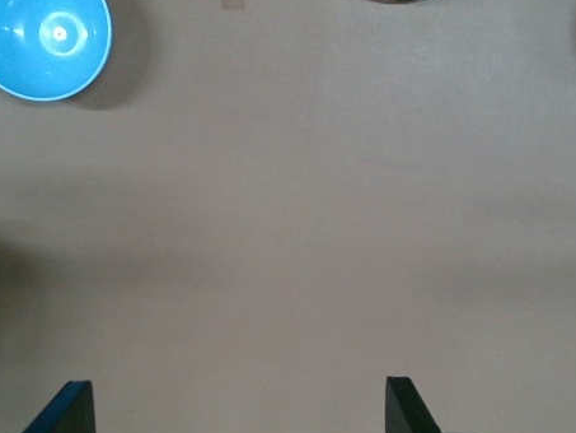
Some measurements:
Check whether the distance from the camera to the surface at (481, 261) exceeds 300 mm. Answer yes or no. Yes
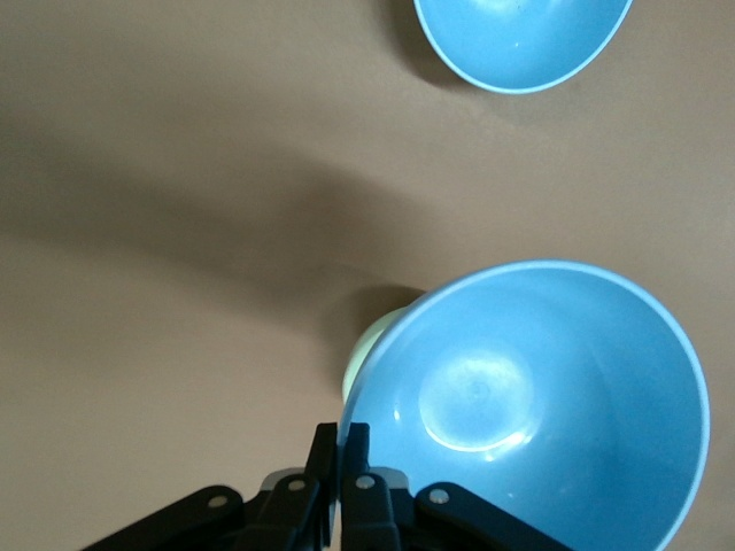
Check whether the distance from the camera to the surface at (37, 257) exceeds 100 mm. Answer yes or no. Yes
